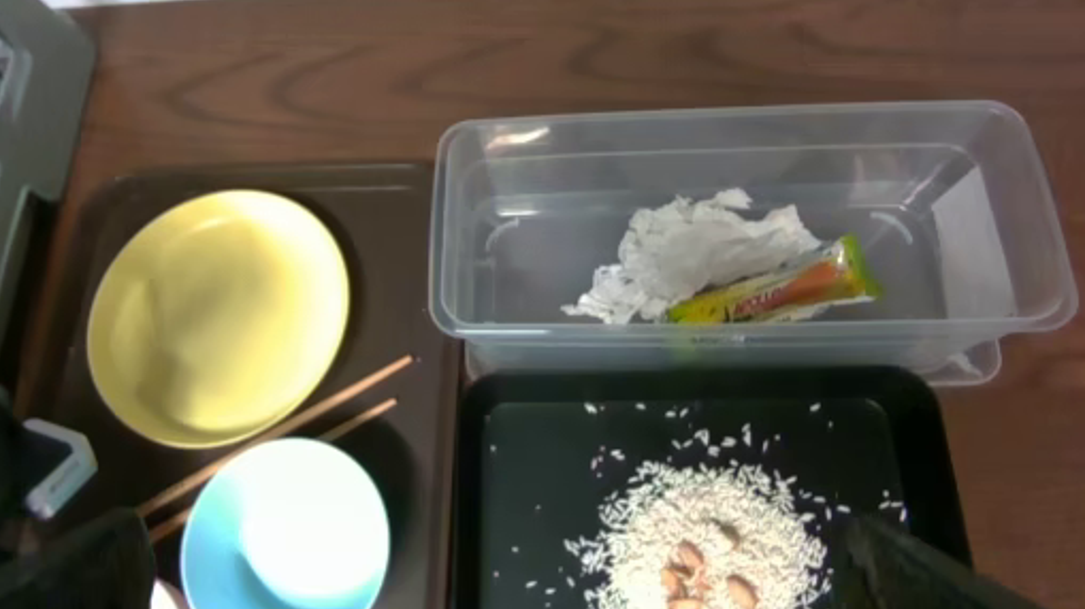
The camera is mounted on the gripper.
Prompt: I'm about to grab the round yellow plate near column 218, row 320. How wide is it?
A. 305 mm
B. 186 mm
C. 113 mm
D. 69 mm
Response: B

